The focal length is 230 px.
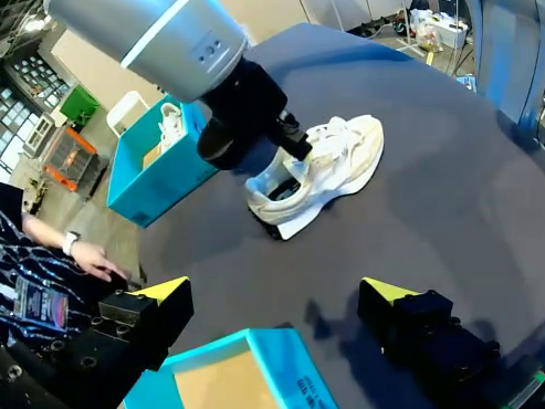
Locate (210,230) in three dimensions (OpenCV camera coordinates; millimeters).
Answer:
(-136, 58, 499)

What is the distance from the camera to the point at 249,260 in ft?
1.398

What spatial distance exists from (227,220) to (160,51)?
15.41 inches

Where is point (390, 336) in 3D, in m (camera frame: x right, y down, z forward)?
(0.045, 0.052, 0.072)

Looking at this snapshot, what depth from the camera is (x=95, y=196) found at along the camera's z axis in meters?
2.896

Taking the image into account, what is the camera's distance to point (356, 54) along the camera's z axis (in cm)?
59.5

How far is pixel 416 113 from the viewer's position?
0.415 m

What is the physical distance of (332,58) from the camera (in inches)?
24.92

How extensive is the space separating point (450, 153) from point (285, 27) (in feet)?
7.212

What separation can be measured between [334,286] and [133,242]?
211.9 cm

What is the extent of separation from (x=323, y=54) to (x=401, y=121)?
424mm

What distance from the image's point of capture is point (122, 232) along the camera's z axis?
206.6 centimetres

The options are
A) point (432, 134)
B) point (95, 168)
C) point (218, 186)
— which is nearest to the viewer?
point (432, 134)

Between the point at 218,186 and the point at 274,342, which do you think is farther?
the point at 218,186

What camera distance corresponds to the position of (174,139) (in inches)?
23.07

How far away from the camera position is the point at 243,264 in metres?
0.427

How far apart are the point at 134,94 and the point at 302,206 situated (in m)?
2.256

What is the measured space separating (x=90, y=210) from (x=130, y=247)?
5.623 ft

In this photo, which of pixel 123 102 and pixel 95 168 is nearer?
pixel 123 102

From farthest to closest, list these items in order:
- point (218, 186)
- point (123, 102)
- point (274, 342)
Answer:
1. point (123, 102)
2. point (218, 186)
3. point (274, 342)

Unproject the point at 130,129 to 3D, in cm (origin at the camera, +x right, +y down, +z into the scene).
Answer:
(-52.4, -26.8, 71.6)

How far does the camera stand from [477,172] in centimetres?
30.3
